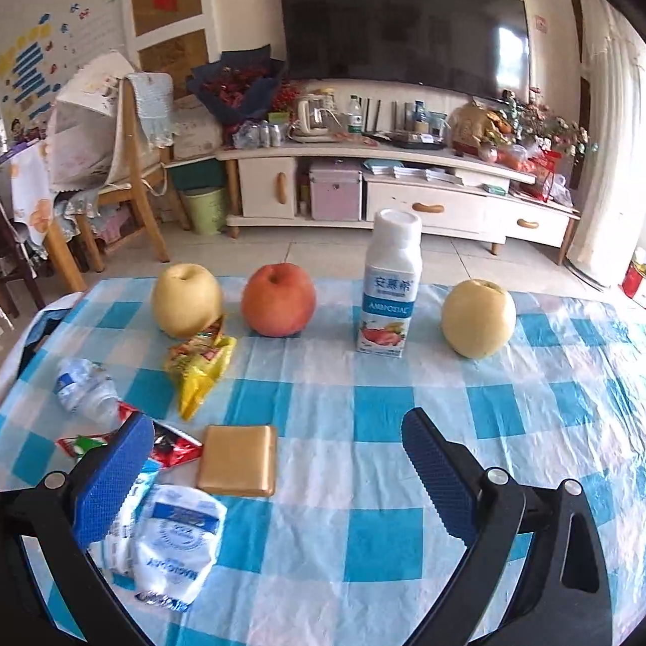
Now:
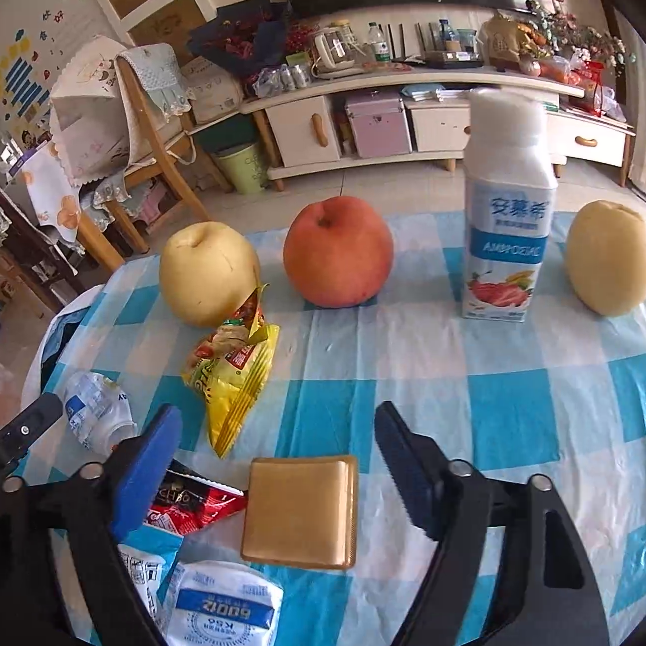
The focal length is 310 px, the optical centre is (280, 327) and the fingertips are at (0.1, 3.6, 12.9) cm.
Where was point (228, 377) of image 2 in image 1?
[200, 366]
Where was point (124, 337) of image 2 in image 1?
[105, 337]
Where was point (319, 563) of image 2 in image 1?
[250, 490]
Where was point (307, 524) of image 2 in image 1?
[244, 464]
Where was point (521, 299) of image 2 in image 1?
[397, 341]
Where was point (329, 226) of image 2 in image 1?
[276, 283]
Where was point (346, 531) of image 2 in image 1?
[268, 472]
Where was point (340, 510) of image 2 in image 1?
[265, 456]
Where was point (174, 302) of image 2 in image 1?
[162, 315]
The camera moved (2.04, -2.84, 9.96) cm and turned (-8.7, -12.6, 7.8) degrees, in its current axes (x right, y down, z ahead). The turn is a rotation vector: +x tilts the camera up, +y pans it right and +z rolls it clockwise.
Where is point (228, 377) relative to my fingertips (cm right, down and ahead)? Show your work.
In image 1: (200, 366)
Lens distortion: small
With the camera's turn undone = (200, 366) rotated by (8.7, 12.6, -7.8) degrees = (273, 324)
Parallax in y = 324 − 377 = -53 px
Pixels from centre = 324 − 327 = -3 px
Depth = (focal length × move down − pixels from centre × move ahead) / parallax = (310 × (-2.84) − (-3) × 9.96) / (-53) = (-880.4 − (-29.88)) / (-53) = -850.52 / (-53) = 16.0 cm
Right of the camera = (x − centre x) × depth / focal length = (228 − 280) × 16.0 / 310 = -2.7 cm
Down from the camera = (y − centre y) × depth / focal length = (377 − 327) × 16.0 / 310 = 2.6 cm
From the fingertips = (right, down, depth) − fingertips = (-2.7, 2.6, 16.0) − (0.1, 3.6, 12.9) = (-2.8, -1.0, 3.1) cm
If I closed now, would that point be between the fingertips? no
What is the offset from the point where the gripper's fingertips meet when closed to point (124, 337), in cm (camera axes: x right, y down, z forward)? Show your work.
In image 1: (105, 337)
Lens distortion: too large to triangulate
Depth by eye ≈ 29.1 cm
Right of the camera ≈ -16.2 cm
Down from the camera ≈ 1.0 cm
From the fingertips = (right, down, depth) − fingertips = (-16.2, 1.0, 29.1) − (0.1, 3.6, 12.9) = (-16.3, -2.6, 16.2) cm
If I closed now, would that point be between the fingertips? no
